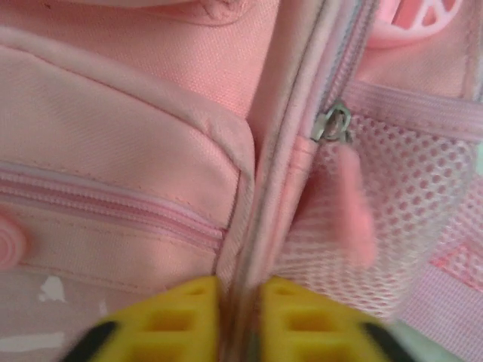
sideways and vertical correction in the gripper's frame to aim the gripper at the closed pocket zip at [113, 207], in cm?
3.8 to the left, 2.6 up
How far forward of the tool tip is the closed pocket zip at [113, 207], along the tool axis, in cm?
0.7
